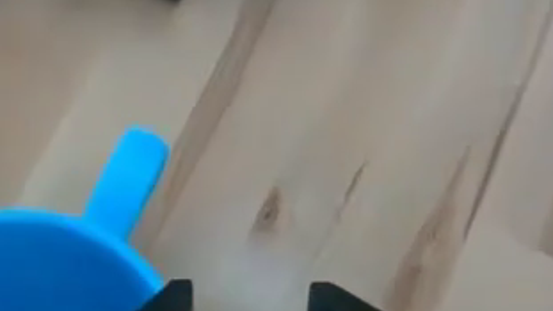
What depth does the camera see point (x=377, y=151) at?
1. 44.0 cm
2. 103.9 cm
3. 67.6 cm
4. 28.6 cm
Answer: 4
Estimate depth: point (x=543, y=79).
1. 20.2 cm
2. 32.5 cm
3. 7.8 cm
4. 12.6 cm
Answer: 2
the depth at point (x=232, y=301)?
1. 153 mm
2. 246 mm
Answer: 2
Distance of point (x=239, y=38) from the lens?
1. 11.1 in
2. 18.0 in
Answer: 1
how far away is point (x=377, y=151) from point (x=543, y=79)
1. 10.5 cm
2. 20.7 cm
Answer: 1
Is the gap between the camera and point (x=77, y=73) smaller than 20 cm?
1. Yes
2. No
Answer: 2
